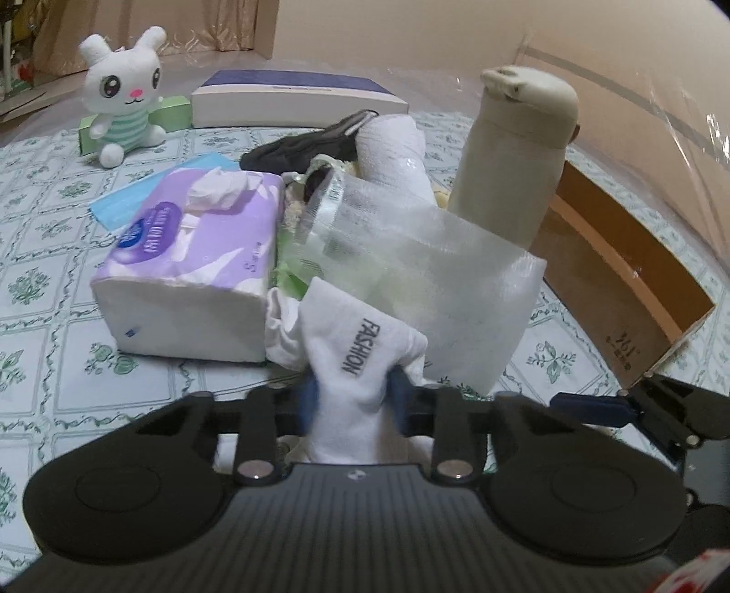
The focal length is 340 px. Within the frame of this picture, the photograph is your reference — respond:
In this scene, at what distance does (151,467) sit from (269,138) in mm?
478

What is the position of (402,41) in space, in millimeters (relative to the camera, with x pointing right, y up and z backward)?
(198, 1077, -1179)

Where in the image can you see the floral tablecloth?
[55, 283]

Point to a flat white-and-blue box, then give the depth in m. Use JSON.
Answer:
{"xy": [297, 101], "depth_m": 0.473}

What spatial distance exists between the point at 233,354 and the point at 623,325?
296 mm

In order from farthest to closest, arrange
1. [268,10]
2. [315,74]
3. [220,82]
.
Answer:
[268,10] > [315,74] > [220,82]

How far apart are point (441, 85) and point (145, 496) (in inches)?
55.39

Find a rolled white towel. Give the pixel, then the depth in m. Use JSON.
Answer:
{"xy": [393, 151], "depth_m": 0.244}

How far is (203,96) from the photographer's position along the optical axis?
0.426m

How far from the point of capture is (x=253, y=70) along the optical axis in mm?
597

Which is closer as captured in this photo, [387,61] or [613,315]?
[613,315]

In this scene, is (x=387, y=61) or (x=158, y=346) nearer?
(x=158, y=346)

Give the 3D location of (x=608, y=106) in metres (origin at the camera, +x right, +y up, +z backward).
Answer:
(1.096, 0.797, -1.010)

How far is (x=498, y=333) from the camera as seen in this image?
19.7 centimetres

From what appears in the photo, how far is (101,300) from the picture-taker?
14.5 centimetres

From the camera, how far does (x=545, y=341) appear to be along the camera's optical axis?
0.246 meters

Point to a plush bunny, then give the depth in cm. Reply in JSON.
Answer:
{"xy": [123, 96], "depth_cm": 29.8}

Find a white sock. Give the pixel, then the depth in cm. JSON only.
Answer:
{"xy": [361, 361], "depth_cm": 13.7}

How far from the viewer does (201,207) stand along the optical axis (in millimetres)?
175

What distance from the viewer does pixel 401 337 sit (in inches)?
5.51

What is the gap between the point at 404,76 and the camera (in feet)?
3.647

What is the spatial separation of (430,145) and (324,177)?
1.265ft

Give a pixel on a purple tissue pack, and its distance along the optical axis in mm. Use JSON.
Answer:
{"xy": [192, 265], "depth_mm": 151}
